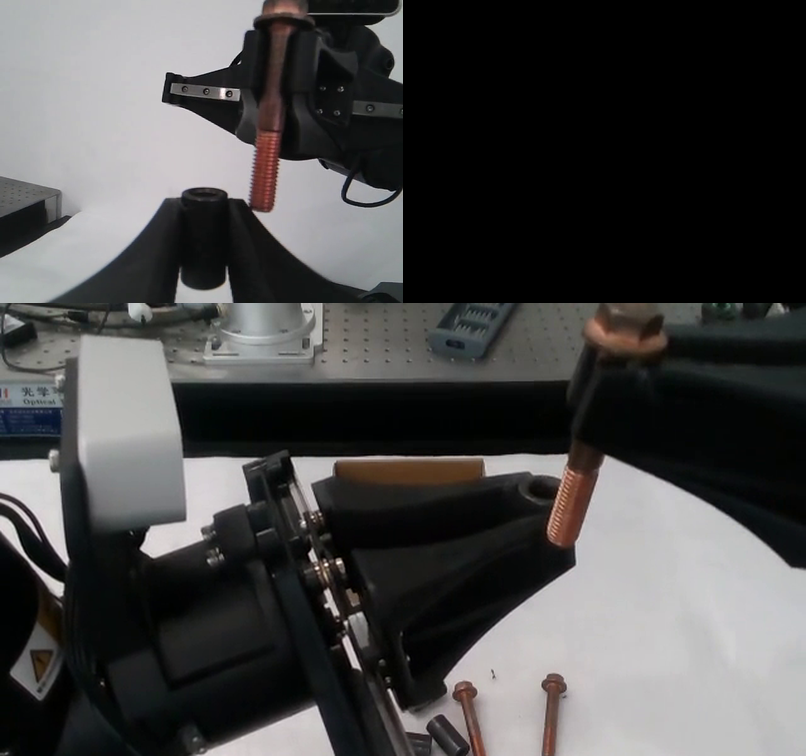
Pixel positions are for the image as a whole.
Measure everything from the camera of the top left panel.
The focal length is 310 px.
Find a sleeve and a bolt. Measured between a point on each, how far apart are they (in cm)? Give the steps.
Sleeve: at (205, 236), depth ~ 10.2 cm
Bolt: at (268, 152), depth ~ 13.4 cm
Gap in the image plane ~ 3.8 cm
Depth gap = 13.4 - 10.2 = 3.2 cm
Distance = sqrt(gap in the image plane**2 + depth gap**2) = sqrt(3.8**2 + 3.2**2) = 5.0 cm
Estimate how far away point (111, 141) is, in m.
0.763
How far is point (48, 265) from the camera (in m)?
0.610
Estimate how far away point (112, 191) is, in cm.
78.5
